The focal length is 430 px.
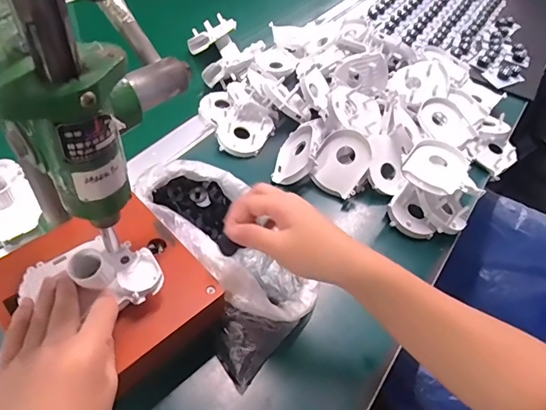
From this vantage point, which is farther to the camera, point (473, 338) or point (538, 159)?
point (538, 159)

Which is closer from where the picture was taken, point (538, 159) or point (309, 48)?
point (309, 48)

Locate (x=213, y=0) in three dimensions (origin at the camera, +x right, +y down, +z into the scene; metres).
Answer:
(-0.215, -0.736, 1.537)

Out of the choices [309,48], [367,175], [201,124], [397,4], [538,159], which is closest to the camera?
[367,175]

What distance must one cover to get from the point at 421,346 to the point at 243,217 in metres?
0.185

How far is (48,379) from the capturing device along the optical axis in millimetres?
256

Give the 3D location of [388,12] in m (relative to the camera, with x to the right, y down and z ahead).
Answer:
(0.234, -0.392, 0.867)

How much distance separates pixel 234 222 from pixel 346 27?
509mm

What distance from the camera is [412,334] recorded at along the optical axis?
1.170ft

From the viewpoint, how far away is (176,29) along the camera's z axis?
151.1cm

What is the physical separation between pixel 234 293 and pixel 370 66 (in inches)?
16.18

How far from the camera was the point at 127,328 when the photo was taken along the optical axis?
335 millimetres

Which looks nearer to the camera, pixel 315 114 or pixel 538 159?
pixel 315 114

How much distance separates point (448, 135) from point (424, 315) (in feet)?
1.105

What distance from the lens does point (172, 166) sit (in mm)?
471

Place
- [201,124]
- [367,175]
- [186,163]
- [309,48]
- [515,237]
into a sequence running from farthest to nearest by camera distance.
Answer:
[515,237] → [309,48] → [201,124] → [367,175] → [186,163]

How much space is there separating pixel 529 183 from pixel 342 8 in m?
1.030

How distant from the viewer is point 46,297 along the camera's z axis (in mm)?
318

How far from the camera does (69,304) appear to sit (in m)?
0.311

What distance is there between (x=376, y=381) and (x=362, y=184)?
0.813 ft

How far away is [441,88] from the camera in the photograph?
0.618m

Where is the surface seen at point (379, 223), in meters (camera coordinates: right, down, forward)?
(0.132, 0.023, 0.526)

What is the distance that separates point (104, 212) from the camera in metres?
0.287
